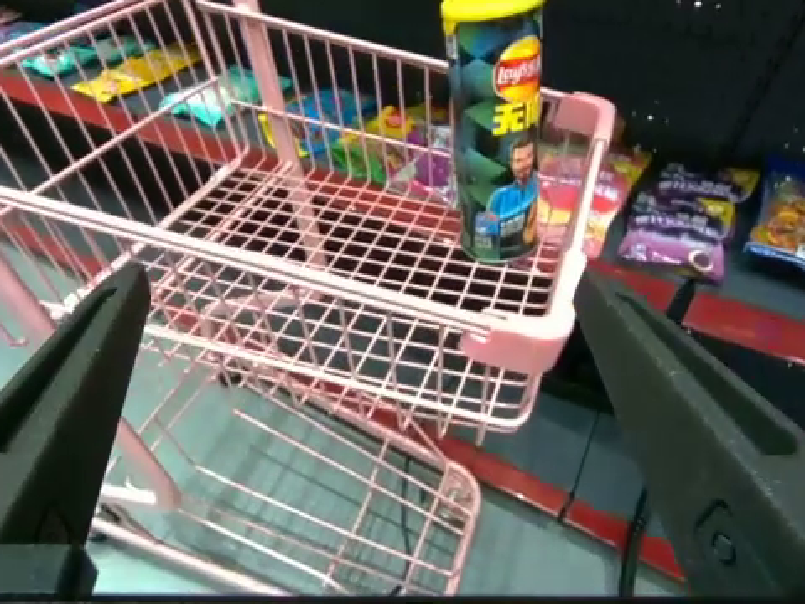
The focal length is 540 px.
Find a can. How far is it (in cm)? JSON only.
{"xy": [490, 26], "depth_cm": 35.4}
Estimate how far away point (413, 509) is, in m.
0.910
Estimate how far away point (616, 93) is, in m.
0.768
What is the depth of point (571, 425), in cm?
93.6
